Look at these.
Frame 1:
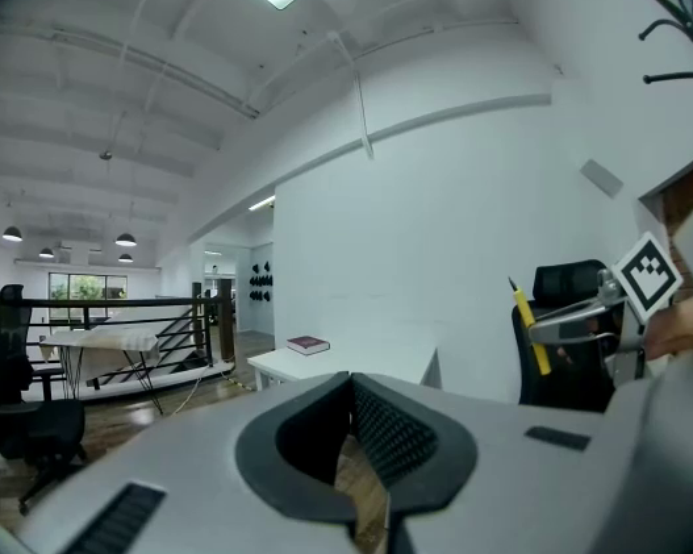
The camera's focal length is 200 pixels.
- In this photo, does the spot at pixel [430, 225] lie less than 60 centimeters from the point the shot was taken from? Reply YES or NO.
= NO
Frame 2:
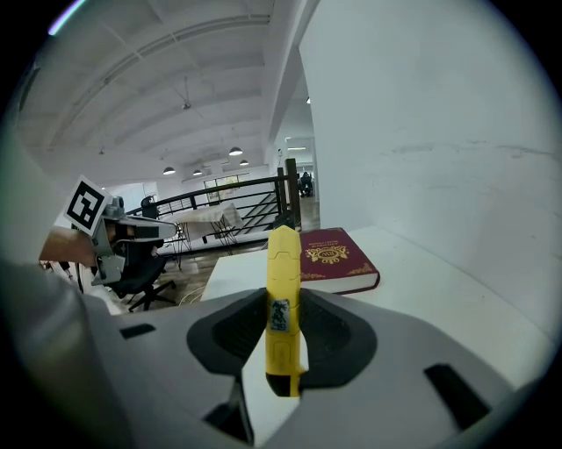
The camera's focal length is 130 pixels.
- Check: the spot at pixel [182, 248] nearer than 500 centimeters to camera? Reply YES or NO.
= YES
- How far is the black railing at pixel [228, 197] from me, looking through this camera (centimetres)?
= 213.2
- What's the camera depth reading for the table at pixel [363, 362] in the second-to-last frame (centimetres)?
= 88.3
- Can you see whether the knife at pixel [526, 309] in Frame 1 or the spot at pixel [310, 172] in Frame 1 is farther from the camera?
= spot at pixel [310, 172] in Frame 1
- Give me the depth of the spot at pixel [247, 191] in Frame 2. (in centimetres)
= 223.4
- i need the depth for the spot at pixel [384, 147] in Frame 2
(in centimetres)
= 36.1
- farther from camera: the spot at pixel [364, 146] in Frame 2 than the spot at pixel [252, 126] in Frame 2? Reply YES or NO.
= NO
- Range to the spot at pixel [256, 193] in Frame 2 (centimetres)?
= 222.6
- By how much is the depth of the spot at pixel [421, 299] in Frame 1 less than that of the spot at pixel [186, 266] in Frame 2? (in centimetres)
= 65.6
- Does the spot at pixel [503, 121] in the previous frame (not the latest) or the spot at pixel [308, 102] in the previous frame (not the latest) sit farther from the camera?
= spot at pixel [308, 102] in the previous frame (not the latest)
